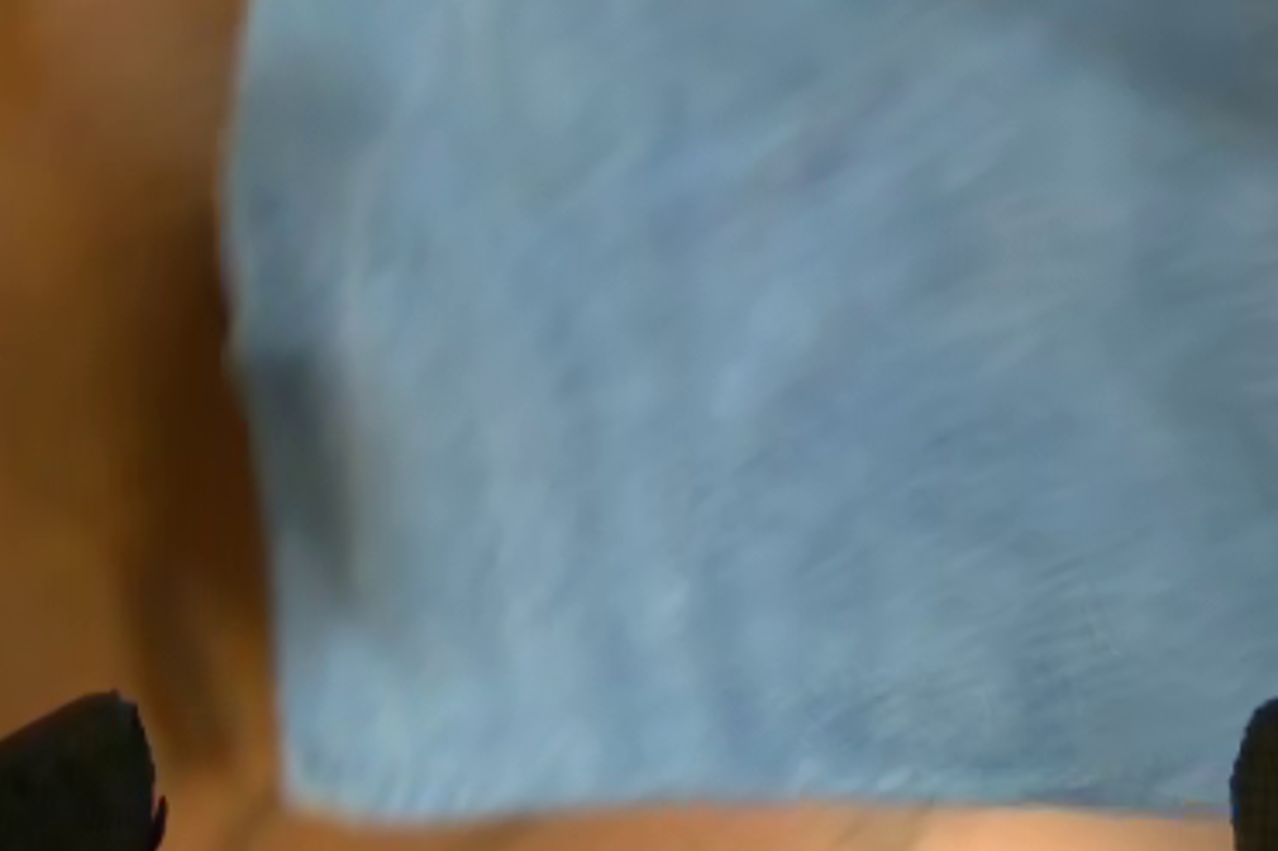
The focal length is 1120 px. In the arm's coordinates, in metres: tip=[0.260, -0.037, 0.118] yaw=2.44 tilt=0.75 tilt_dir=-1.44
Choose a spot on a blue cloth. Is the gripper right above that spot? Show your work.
Blue cloth: pixel (862, 366)
Spot straight below the gripper: (1088, 598)
Error right in the image ≈ -0.045 m
Error up in the image ≈ 0.043 m
Image right, in the arm's axes = (cos(yaw), sin(yaw)) = (cos(2.44), sin(2.44)) = (-0.764, 0.645)
Image up, in the arm's axes = (-sin(yaw), cos(yaw)) = (-0.645, -0.764)
Move = error right · image right + error up · image up = -0.045 · (-0.764, 0.645) + 0.043 · (-0.645, -0.764) = (0.007, -0.062) m
New position = tip + move = (0.260, -0.037) + (0.007, -0.062) = (0.267, -0.099) m
Distance to move = √(0.007² + (-0.062)²) = 0.062 m
Lined up (within 0.02 m)? 0.062 ≥ 0.02, so no
